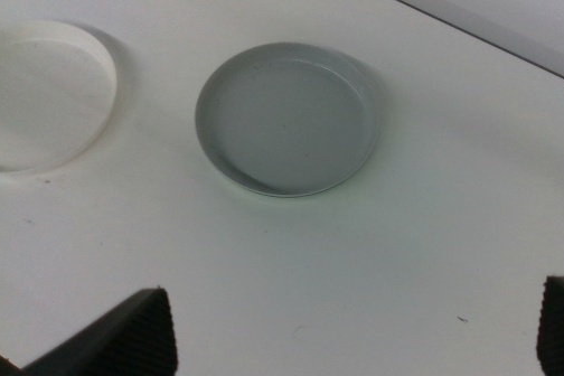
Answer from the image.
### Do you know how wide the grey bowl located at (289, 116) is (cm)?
18.6 cm

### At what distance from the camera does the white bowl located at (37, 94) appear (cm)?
51.6 cm

